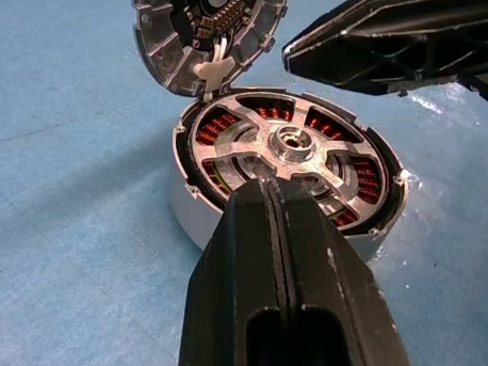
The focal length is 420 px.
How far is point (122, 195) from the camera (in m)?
0.182
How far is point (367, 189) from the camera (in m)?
0.163
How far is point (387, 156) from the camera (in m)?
0.180
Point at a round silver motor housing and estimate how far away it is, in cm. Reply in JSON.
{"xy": [199, 196], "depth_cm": 14.4}
